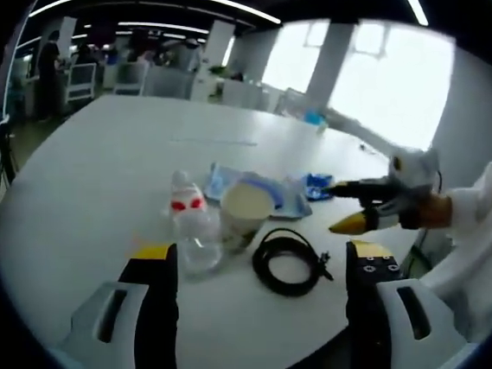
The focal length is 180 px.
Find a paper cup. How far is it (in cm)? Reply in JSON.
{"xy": [247, 205], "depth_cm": 23.2}
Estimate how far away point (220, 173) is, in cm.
38.7
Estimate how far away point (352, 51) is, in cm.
220.2
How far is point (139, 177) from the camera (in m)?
0.312
